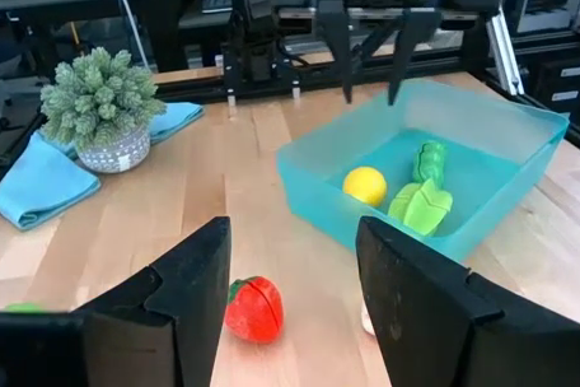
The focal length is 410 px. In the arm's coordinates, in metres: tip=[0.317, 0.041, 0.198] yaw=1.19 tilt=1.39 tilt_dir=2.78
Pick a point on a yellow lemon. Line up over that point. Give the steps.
Yellow lemon: pixel (365, 182)
Going straight down, the gripper lands: below the picture
Error right in the picture ~ 0.084 m
Error up in the picture ~ 0.256 m
Picture right, in the arm's axes = (cos(yaw), sin(yaw)) = (cos(1.19), sin(1.19)) = (0.372, 0.928)
Picture up, in the arm's axes = (-sin(yaw), cos(yaw)) = (-0.928, 0.372)
Move = error right * picture right + error up * picture up = 0.084 * (0.372, 0.928) + 0.256 * (-0.928, 0.372) = (-0.206, 0.173) m
New position = tip + move = (0.317, 0.041) + (-0.206, 0.173) = (0.111, 0.214) m
Distance to move = sqrt((-0.206)**2 + 0.173**2) = 0.269 m
Lined up to begin with (within 0.02 m)? 0.269 >= 0.02, so no
